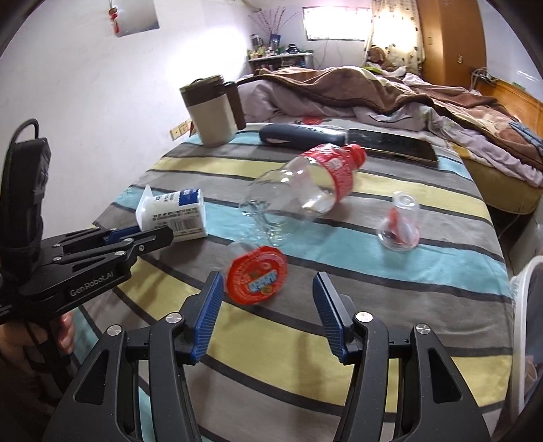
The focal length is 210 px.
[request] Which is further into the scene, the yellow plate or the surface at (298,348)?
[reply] Not in frame
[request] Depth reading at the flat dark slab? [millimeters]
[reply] 278 mm
